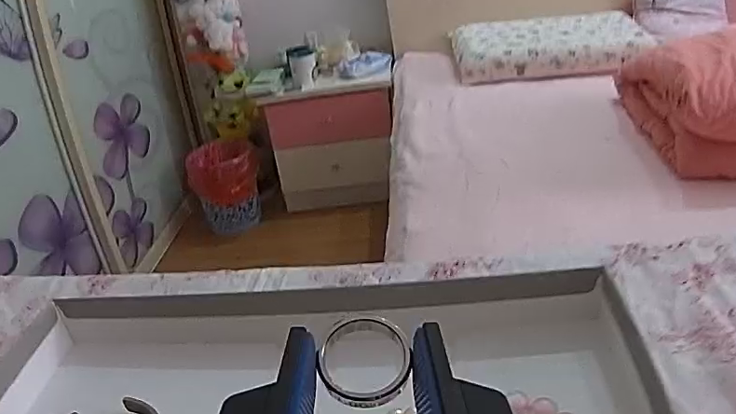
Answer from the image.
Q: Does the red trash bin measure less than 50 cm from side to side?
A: Yes.
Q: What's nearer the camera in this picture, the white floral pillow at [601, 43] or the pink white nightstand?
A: The white floral pillow.
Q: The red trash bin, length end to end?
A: Around 35.6 cm.
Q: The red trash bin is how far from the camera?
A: Around 197.3 cm.
